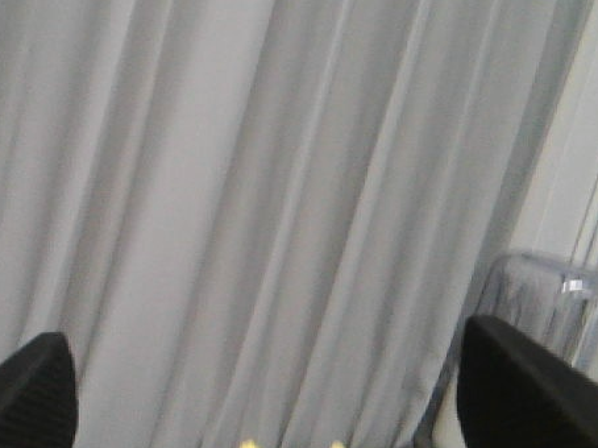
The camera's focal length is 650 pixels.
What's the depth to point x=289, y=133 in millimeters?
808
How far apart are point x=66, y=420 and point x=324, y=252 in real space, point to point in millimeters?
794
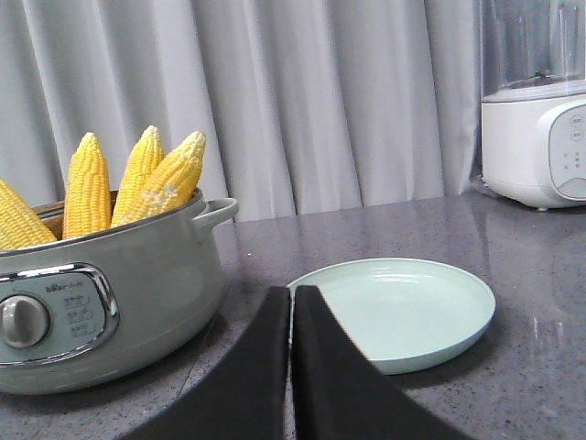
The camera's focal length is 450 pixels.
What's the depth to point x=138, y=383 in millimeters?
394
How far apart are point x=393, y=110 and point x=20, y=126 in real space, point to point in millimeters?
706
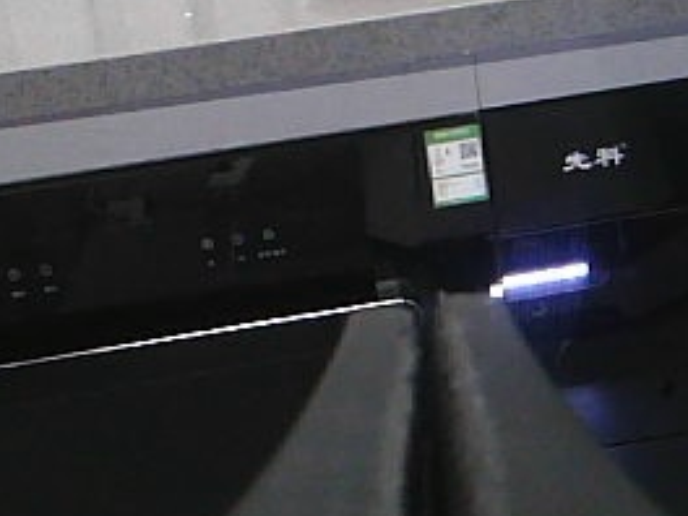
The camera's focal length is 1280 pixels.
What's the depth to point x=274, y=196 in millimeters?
1042
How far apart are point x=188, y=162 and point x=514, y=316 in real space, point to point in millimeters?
297
